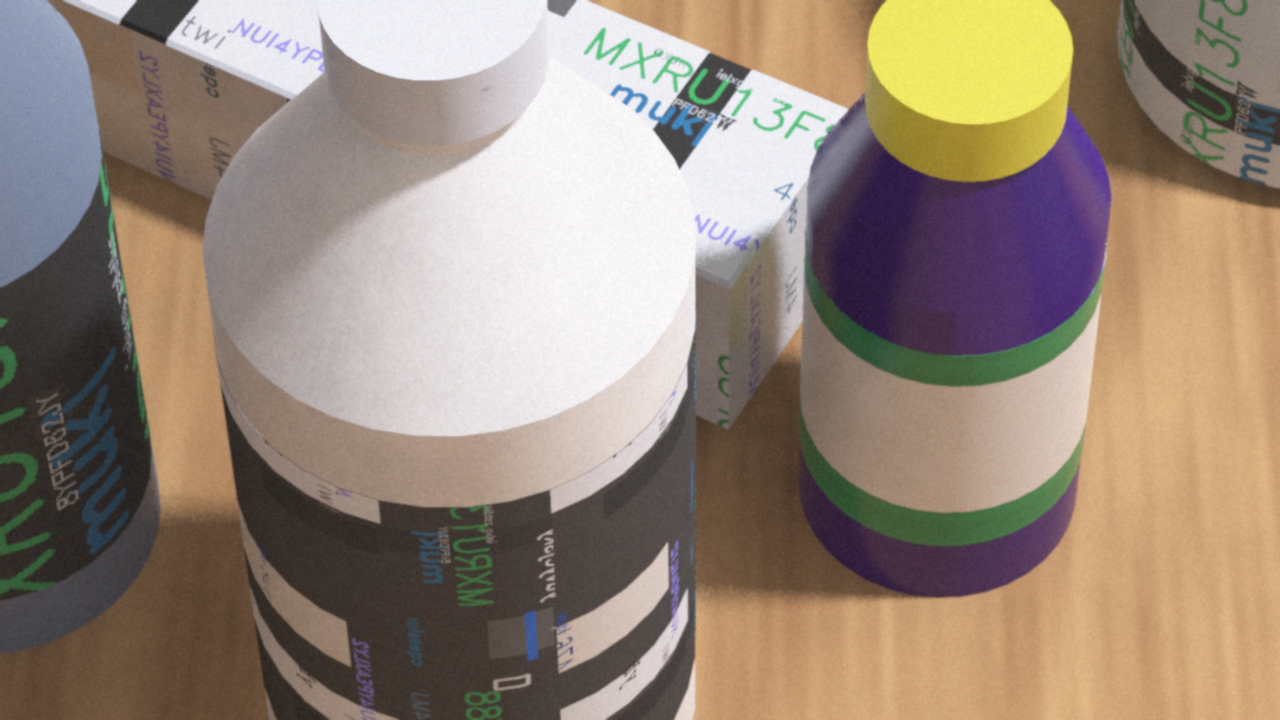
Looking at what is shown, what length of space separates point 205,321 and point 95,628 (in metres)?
0.07

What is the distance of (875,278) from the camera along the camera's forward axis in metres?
0.65

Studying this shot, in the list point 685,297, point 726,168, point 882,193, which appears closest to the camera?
point 685,297

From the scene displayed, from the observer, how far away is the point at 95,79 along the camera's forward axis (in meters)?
0.75

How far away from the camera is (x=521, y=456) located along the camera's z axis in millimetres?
595

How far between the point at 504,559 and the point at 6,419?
0.303 ft

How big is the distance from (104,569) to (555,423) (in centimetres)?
13.7

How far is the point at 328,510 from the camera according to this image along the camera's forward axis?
0.61 meters

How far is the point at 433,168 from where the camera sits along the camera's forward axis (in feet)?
1.89

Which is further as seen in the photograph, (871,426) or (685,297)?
(871,426)

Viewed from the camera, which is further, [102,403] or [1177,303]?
[1177,303]

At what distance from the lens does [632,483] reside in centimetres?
61.6

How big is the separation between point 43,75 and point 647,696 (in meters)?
0.13

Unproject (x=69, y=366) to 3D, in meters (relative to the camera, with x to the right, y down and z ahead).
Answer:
(-0.087, 0.001, 0.662)

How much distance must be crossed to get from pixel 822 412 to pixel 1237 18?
0.339ft

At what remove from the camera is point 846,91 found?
0.78m

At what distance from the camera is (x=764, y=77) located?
28.65 inches

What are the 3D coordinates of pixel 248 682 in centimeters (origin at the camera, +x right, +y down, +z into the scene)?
(-6.3, 5.2, 70.3)

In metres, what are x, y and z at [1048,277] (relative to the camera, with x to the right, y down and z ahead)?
(0.061, -0.012, 0.652)

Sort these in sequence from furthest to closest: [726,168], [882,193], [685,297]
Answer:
[726,168]
[882,193]
[685,297]

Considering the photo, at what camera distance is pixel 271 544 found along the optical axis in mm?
632

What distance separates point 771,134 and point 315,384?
15.1 centimetres
